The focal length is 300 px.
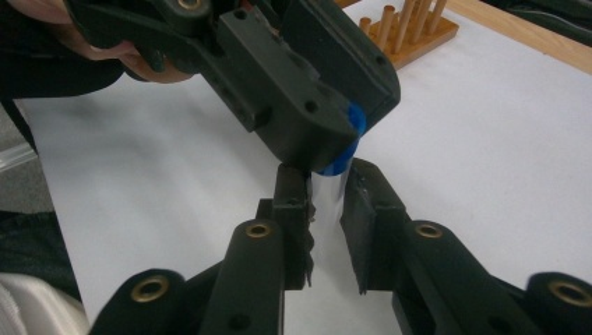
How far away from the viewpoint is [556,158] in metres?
0.259

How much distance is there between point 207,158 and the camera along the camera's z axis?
266mm

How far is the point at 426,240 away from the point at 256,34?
8.2 cm

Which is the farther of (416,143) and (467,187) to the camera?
(416,143)

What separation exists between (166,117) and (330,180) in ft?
0.826

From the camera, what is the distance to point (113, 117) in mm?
298

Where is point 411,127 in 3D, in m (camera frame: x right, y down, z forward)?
(0.108, -0.037, 0.283)

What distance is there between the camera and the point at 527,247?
214 mm

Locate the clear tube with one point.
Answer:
(328, 190)

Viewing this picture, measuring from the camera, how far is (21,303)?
227 mm

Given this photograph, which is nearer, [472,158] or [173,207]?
[173,207]

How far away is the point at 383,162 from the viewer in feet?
0.853

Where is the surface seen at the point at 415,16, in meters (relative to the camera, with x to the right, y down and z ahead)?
(0.130, -0.164, 0.326)

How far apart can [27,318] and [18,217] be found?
0.355ft

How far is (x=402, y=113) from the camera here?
0.294 metres

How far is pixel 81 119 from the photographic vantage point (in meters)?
0.298

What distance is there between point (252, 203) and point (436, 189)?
14.8cm

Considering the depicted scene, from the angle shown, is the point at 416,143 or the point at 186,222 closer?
the point at 186,222
